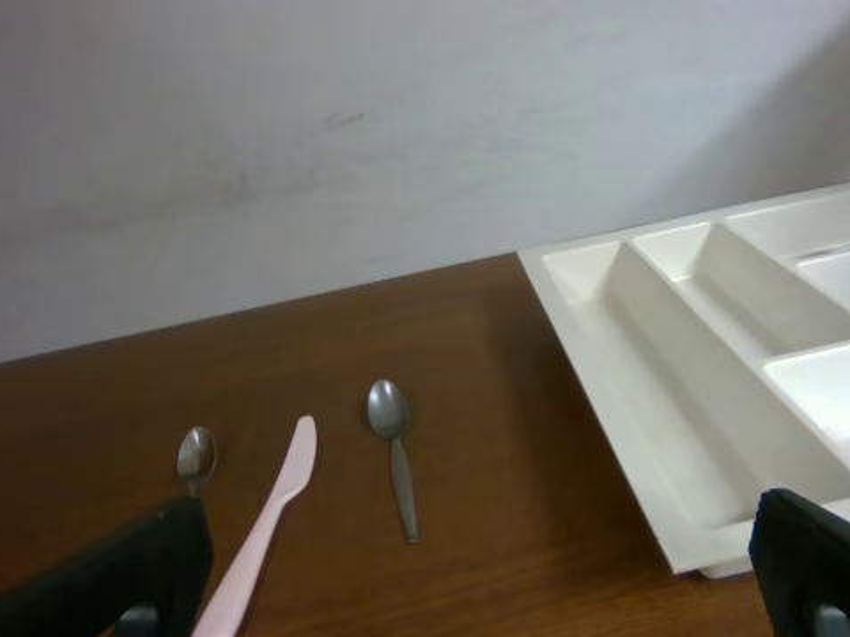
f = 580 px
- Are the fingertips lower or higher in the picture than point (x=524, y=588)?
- higher
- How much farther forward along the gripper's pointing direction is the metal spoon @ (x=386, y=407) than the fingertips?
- ~259 mm
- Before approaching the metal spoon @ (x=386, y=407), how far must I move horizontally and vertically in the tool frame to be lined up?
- left by 68 mm; down by 157 mm
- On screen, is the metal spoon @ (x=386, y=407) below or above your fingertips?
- above
